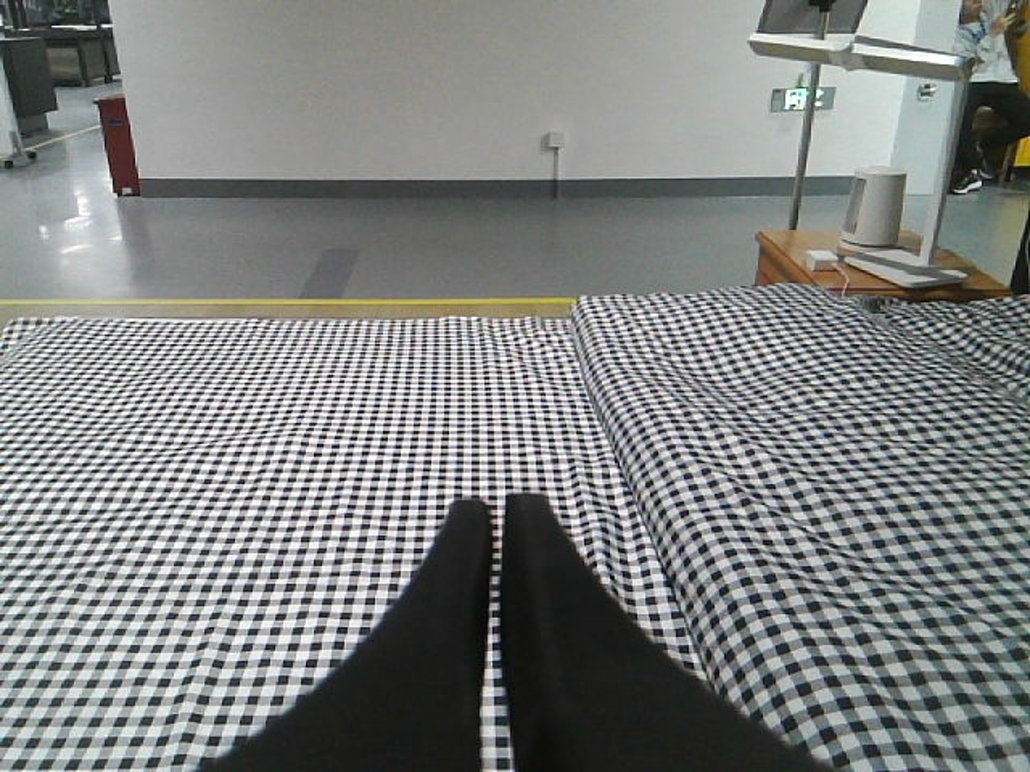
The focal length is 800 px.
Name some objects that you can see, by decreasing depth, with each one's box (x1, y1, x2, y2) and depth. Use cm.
- white cylindrical container: [842, 166, 906, 248], 181.5 cm
- black white checkered tablecloth: [0, 318, 694, 770], 89.6 cm
- black white checkered tablecloth: [573, 285, 1030, 770], 80.2 cm

